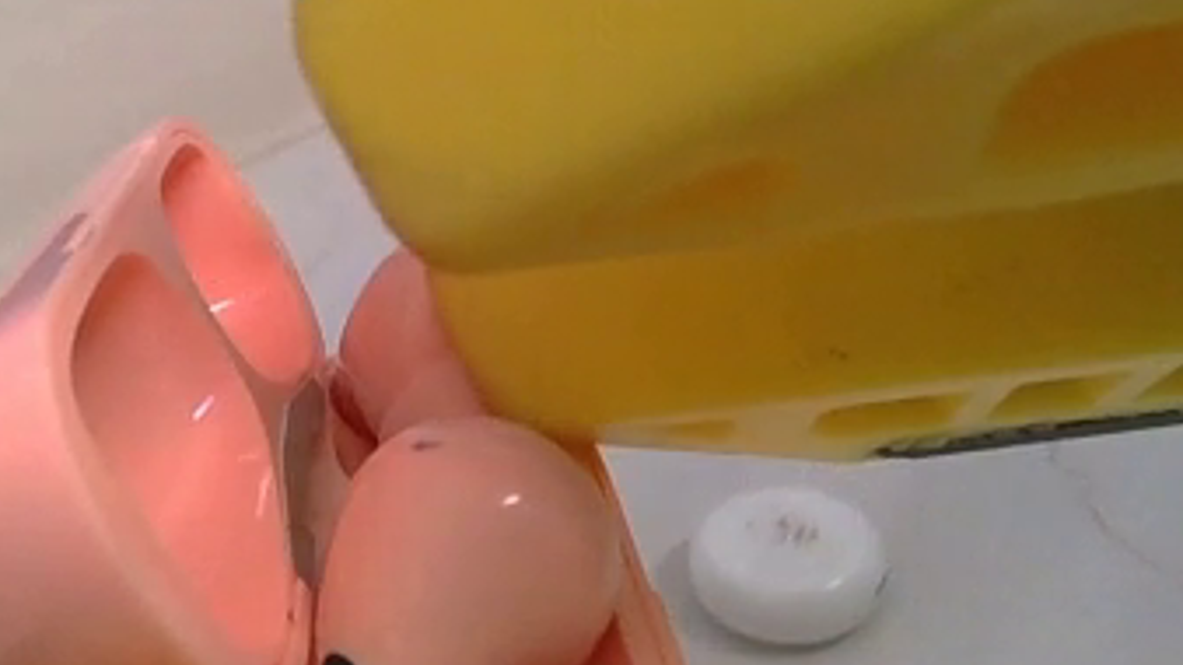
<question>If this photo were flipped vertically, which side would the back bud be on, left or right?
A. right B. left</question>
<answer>B.</answer>
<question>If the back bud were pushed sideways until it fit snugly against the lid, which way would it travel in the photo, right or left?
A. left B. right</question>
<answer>A.</answer>
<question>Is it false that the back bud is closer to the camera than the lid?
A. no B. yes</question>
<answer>B.</answer>
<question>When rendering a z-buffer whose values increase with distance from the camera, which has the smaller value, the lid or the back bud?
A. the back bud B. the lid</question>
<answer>B.</answer>
